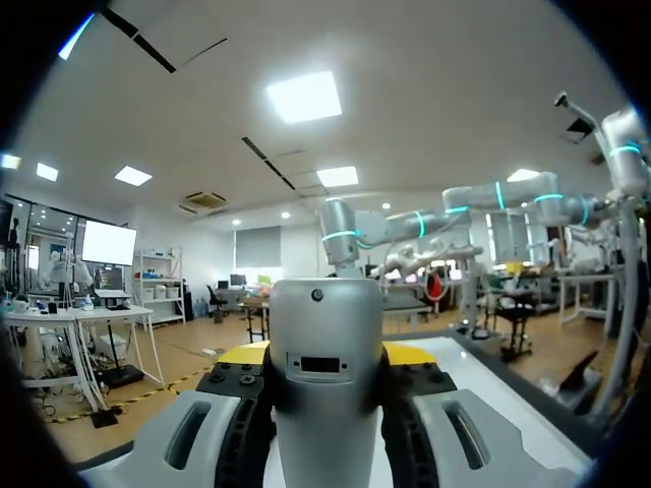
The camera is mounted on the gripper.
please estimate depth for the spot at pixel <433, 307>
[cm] 434.3 cm.
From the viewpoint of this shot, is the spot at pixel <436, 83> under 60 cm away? No.
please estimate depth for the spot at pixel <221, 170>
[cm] 280.2 cm.
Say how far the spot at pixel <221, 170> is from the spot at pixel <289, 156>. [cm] 109.5 cm.
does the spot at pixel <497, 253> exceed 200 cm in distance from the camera Yes.
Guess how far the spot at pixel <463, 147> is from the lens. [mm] 2381 mm.
